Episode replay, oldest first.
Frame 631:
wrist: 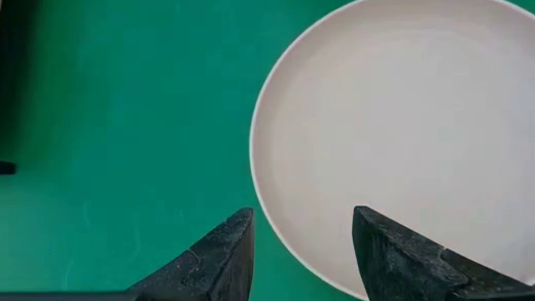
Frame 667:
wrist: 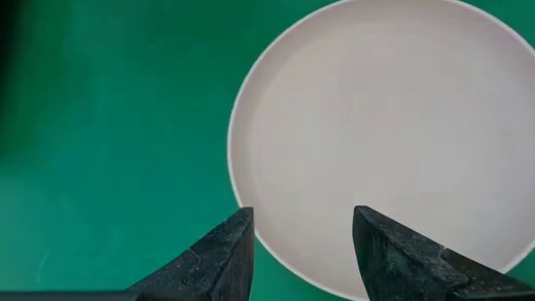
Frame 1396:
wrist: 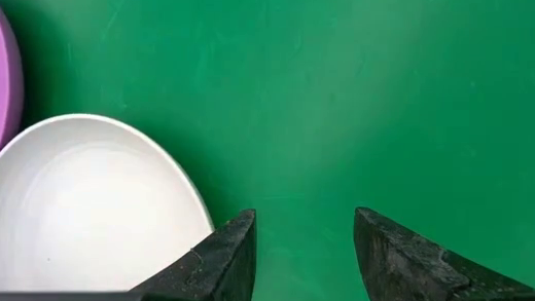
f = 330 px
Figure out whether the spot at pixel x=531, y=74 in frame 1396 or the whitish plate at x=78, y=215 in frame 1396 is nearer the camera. The spot at pixel x=531, y=74 in frame 1396 is closer.
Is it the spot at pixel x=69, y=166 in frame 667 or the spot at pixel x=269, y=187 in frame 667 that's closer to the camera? The spot at pixel x=269, y=187 in frame 667, it seems.
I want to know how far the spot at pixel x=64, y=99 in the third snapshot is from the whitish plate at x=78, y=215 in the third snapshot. Just about 3.3 in.
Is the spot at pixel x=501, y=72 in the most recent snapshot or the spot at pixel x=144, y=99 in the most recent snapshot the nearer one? The spot at pixel x=501, y=72 in the most recent snapshot is in front.
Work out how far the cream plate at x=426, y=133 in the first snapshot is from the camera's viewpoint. Around 8.4 in.
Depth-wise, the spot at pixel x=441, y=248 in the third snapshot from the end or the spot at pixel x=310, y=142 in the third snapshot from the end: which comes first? Should be the spot at pixel x=441, y=248 in the third snapshot from the end.
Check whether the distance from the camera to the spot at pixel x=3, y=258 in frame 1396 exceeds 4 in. Yes.
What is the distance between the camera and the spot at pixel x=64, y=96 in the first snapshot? Maybe 12.5 in.
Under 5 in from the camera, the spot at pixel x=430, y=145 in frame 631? No.
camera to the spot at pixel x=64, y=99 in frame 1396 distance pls 9.7 in, roughly.
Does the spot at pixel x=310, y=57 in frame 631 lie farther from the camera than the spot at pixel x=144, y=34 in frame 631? No.
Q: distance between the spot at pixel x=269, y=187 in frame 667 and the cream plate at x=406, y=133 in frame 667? Around 3.8 in.
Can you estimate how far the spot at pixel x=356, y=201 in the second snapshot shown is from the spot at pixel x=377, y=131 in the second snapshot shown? 2.0 in
